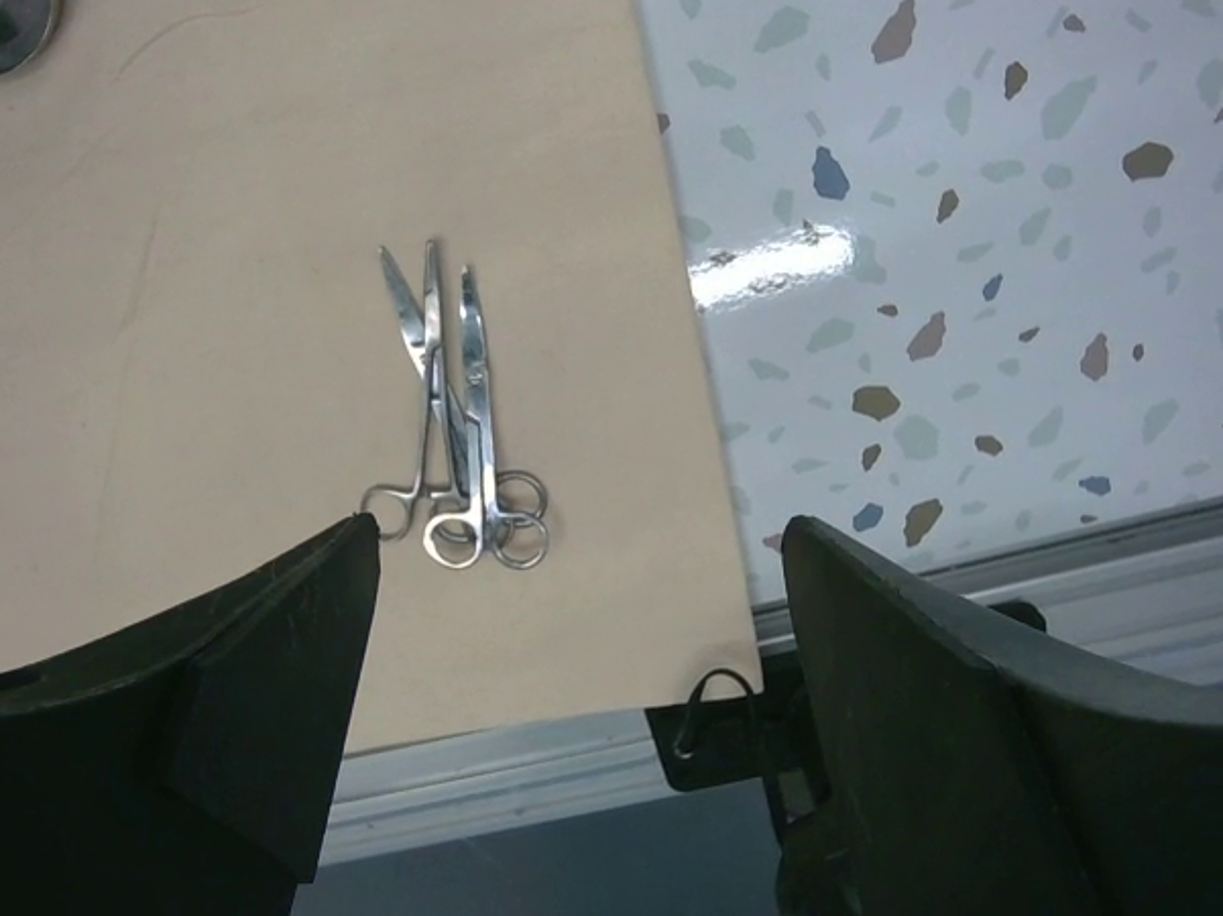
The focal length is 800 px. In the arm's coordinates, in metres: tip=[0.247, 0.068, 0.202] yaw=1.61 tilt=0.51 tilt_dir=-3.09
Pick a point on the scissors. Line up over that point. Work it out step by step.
Scissors: at (420, 324)
Going straight down, the gripper lands at: (589, 315)
Gap right in the image ≈ -0.070 m
Gap up in the image ≈ -0.003 m
Image right, in the arm's axes = (cos(yaw), sin(yaw)) = (cos(1.61), sin(1.61)) = (-0.039, 0.999)
Image up, in the arm's axes = (-sin(yaw), cos(yaw)) = (-0.999, -0.039)
Move = gap right × image right + gap up × image up = -0.070 × (-0.039, 0.999) + (-0.003) × (-0.999, -0.039) = (0.006, -0.070) m
Target = tip + move = (0.247, 0.068) + (0.006, -0.070) = (0.253, -0.002) m
Distance to move = √(0.006² + (-0.070)²) = 0.070 m
Lined up already (within 0.02 m)? 0.070 ≥ 0.02, so no
